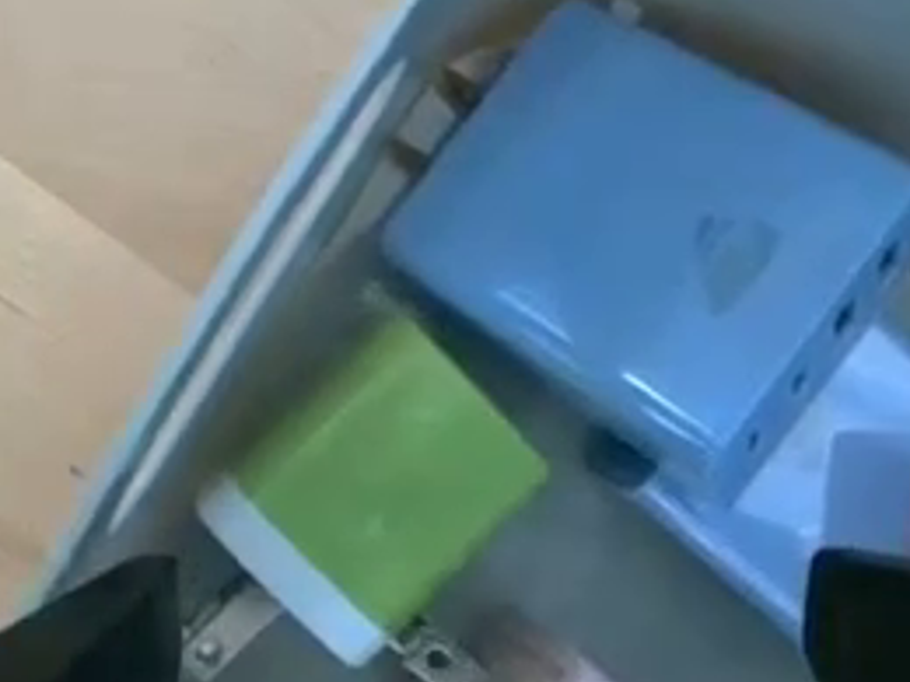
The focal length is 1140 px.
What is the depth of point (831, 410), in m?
0.163
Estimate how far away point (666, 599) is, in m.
0.190
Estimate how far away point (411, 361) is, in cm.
14.8
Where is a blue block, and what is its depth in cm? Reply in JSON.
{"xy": [652, 222], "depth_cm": 14.1}
